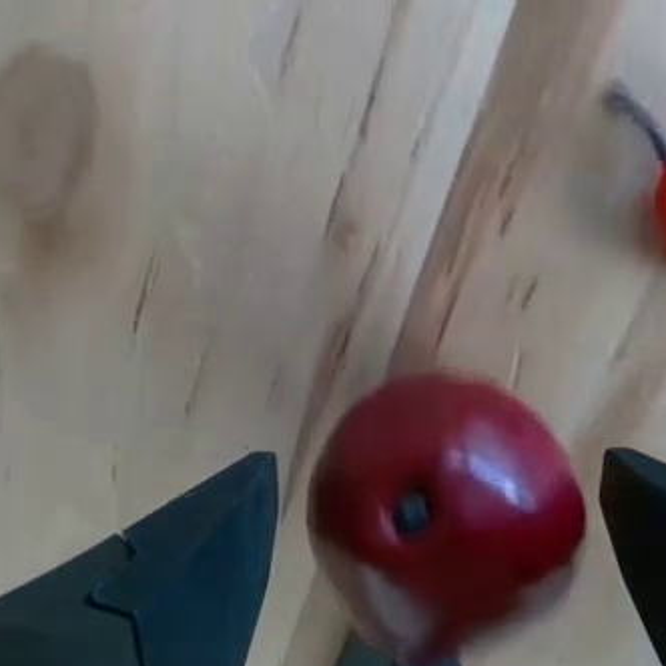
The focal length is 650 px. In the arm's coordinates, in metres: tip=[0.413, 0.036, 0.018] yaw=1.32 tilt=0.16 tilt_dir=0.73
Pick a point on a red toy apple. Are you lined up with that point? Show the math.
Red toy apple: at (442, 510)
Where the gripper would land: (451, 470)
Gap right in the image: about -0.005 m
Gap up in the image: about 0.005 m, ignoring height (the point only appears below the landing spot because of the viewpoint)
Image right, in the arm's axes = (cos(yaw), sin(yaw)) = (cos(1.32), sin(1.32)) = (0.248, 0.969)
Image up, in the arm's axes = (-sin(yaw), cos(yaw)) = (-0.969, 0.248)
Move = gap right * image right + gap up * image up = -0.005 * (0.248, 0.969) + 0.005 * (-0.969, 0.248) = (-0.006, -0.004) m
New position = tip + move = (0.413, 0.036) + (-0.006, -0.004) = (0.407, 0.032) m
Distance to move = sqrt((-0.006)^2 + (-0.004)^2) = 0.007 m
Lined up (within 0.02 m)? 0.007 < 0.02, so yes
